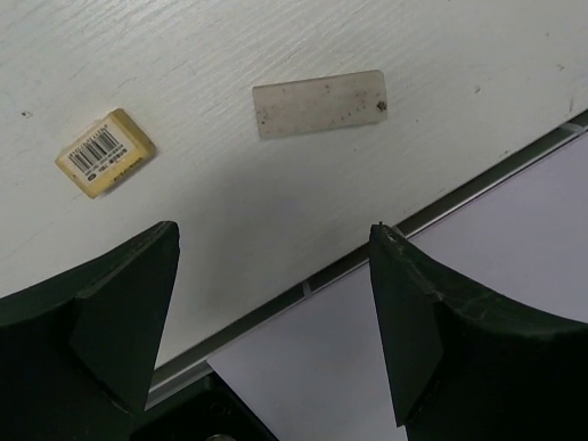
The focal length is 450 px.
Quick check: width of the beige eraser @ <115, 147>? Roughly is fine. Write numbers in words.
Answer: two centimetres
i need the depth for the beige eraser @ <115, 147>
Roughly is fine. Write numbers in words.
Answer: eighteen centimetres
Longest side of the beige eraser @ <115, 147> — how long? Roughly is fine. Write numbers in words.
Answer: three centimetres
